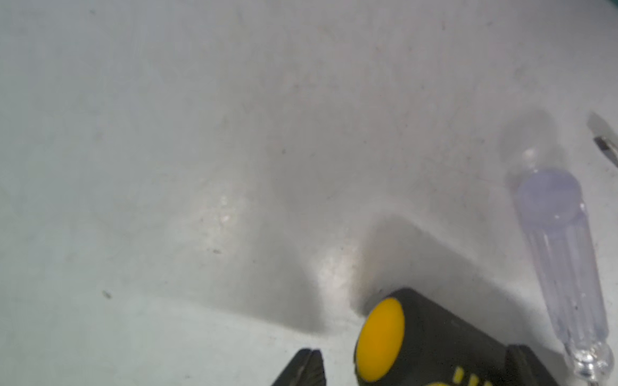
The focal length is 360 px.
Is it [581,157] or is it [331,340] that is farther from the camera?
[331,340]

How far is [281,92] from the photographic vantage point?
7.9 centimetres

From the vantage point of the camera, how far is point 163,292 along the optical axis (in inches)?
4.13

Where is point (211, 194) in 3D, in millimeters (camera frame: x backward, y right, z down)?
(-92, -21, 0)

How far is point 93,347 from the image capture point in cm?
11.3

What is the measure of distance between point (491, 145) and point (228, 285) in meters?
0.08

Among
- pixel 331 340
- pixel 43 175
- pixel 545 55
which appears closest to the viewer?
pixel 545 55

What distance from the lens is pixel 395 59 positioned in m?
0.07

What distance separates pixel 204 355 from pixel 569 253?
0.11 metres

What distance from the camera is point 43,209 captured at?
0.09 meters

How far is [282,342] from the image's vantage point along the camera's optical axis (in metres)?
0.11

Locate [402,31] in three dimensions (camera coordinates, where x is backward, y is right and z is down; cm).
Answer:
(-7.1, 2.0, -3.2)

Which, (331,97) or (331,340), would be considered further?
(331,340)

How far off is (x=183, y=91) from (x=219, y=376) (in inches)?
3.10

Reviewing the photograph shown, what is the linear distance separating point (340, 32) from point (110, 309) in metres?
0.09

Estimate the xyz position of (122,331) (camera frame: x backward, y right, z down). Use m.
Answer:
(-0.110, -0.045, 0.032)

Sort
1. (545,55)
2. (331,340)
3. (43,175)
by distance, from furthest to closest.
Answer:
1. (331,340)
2. (43,175)
3. (545,55)

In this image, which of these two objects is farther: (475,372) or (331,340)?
(331,340)

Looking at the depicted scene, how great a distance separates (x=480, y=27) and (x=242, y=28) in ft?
0.16

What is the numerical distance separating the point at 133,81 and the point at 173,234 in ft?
0.11

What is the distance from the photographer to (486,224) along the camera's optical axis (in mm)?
93

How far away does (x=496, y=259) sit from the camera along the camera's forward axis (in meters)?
0.10

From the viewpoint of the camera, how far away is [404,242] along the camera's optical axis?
0.317ft
